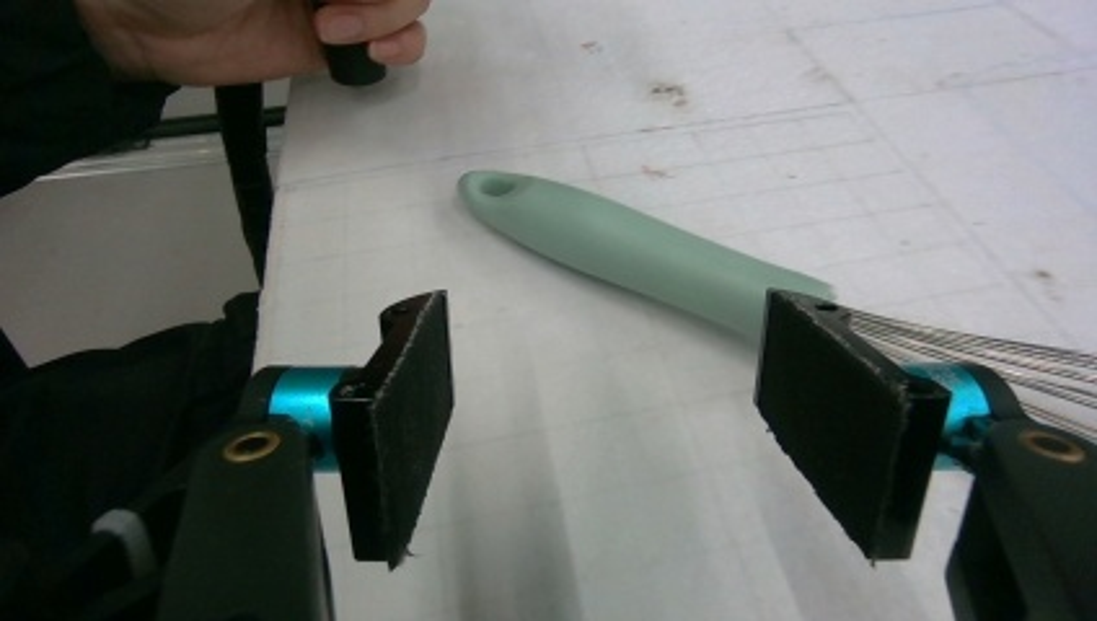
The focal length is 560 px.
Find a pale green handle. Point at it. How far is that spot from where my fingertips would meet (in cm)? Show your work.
Where the fingertips would meet: pixel (592, 352), depth ≈ 11.2 cm
Pale green handle: pixel (611, 241), depth ≈ 17.5 cm
Forward = object depth - fingertip depth = 17.5 - 11.2 = 6.3 cm
Right of the fingertips ≈ 1.1 cm
Down from the fingertips ≈ -3.0 cm
Distance = sqrt(forward^2 + right^2 + down^2) = sqrt(6.3^2 + 1.1^2 + (-3.0)^2) = 7.1 cm
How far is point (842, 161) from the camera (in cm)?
22.2
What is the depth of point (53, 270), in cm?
102.2
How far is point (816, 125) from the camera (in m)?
0.24
